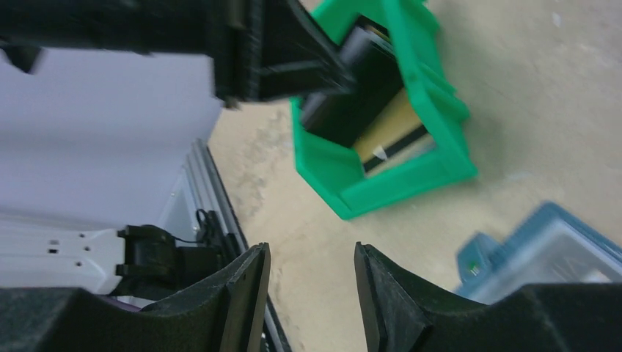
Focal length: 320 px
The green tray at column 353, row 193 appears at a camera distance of 10.5 inches.
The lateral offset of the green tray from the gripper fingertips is 1.3 inches right.
